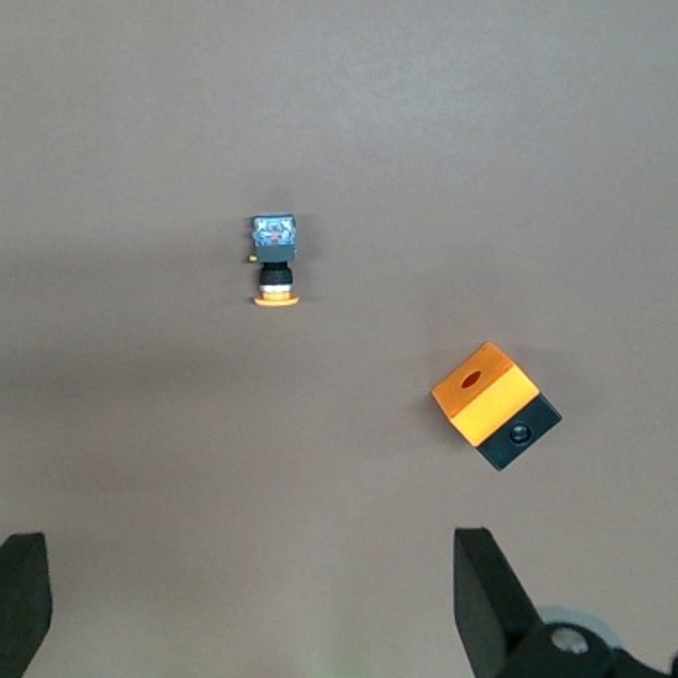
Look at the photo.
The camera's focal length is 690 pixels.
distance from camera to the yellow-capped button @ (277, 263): 59.1 centimetres
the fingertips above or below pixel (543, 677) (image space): above
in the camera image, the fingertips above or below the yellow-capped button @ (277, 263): below
